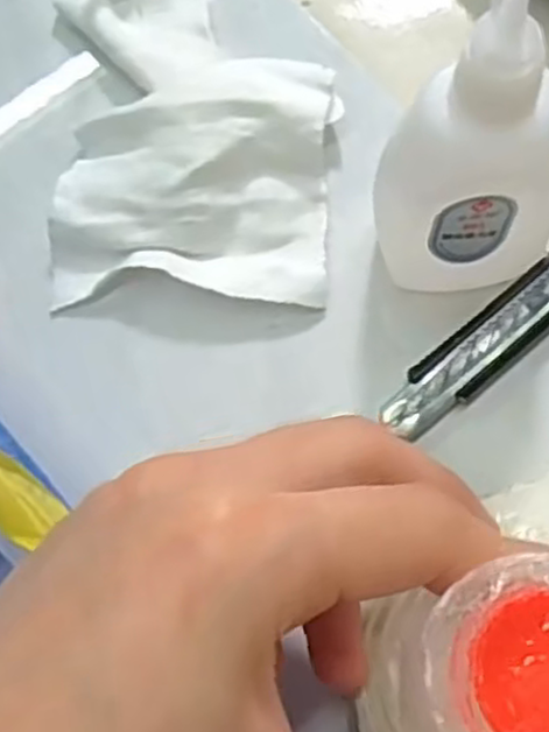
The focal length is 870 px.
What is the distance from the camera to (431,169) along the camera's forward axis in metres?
0.18

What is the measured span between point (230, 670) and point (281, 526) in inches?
0.85

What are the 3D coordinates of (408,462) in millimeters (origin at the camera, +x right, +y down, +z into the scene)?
(26, 19, 168)

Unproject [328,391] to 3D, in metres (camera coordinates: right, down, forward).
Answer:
(0.014, 0.007, 0.224)

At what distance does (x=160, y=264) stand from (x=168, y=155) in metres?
0.03

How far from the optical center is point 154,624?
0.396 feet

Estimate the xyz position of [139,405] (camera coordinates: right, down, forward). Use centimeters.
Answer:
(-3.5, 1.0, 22.7)

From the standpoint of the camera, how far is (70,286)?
237mm

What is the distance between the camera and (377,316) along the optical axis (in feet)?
0.75

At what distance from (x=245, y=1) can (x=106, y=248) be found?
8.6 centimetres

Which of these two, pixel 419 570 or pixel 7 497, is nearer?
pixel 419 570

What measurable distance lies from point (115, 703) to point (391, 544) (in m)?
0.05

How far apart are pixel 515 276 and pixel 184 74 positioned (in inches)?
4.10

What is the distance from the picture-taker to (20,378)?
0.23m

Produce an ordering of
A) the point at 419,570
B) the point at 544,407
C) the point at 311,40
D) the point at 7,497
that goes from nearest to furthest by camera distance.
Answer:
1. the point at 419,570
2. the point at 7,497
3. the point at 544,407
4. the point at 311,40

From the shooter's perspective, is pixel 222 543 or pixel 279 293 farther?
pixel 279 293

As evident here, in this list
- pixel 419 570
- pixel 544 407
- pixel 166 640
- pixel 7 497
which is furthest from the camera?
pixel 544 407

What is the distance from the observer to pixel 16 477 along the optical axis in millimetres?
192

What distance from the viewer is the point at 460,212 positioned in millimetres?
196

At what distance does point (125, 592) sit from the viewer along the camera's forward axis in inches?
4.93

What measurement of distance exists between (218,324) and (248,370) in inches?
0.59

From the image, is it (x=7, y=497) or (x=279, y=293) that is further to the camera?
(x=279, y=293)

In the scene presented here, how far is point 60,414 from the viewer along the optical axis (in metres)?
0.23
